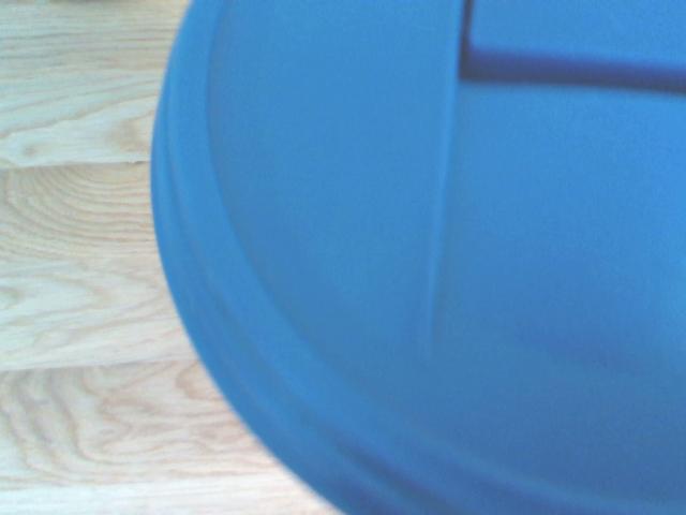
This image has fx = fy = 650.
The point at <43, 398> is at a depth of 27.6cm.
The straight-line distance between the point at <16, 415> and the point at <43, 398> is 1.2cm.
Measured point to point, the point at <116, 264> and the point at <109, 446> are 8.0cm apart.
